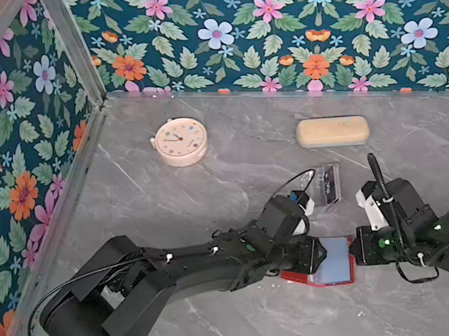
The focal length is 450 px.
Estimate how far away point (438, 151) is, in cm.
111.4
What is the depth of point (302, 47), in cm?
115.8
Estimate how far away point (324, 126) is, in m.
1.117
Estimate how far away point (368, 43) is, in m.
1.144
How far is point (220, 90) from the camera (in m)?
1.272
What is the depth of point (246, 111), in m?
1.202
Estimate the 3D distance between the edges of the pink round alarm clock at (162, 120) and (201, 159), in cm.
15.0
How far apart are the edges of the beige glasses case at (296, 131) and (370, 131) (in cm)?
18.0
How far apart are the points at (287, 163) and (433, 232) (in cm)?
50.3
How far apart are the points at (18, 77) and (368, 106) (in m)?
0.819
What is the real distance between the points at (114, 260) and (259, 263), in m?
0.248
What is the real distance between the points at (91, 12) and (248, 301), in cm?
75.0
